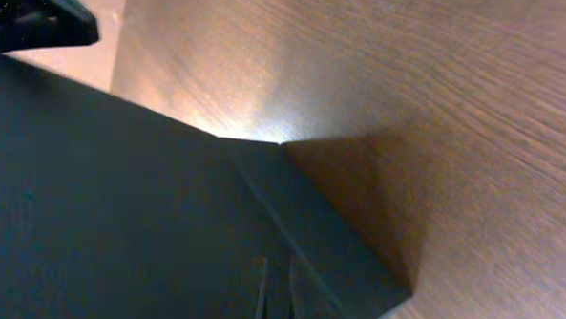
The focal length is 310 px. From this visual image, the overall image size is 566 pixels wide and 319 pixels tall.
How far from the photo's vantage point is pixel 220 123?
17.62 inches

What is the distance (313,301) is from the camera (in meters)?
0.066

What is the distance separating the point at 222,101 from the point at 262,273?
1.272ft

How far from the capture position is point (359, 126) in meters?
0.278

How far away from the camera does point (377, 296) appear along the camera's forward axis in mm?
220

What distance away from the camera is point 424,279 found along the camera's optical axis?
23.5cm

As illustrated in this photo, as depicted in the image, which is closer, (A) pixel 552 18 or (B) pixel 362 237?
(A) pixel 552 18

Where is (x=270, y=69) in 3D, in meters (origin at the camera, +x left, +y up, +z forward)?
(0.015, 0.107, 0.367)

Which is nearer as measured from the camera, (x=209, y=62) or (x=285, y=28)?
(x=285, y=28)

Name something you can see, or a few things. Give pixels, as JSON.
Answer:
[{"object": "lid", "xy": [100, 207]}]

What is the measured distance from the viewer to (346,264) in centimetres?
23.2

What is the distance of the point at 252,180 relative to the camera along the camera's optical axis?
25.6 cm

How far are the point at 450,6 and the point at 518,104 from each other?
0.086 meters

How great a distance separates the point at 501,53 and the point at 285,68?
0.205m

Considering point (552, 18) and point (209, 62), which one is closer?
point (552, 18)

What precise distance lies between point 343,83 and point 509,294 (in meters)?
0.203

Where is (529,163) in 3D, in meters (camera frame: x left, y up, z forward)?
(-0.150, -0.003, 0.190)

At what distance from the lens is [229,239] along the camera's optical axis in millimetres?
183
